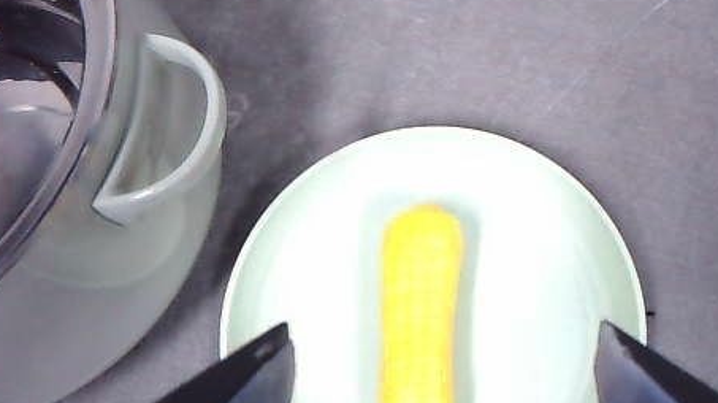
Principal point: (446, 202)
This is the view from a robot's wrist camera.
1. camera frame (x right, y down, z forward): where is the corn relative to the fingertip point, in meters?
(-0.011, -0.003, 0.197)
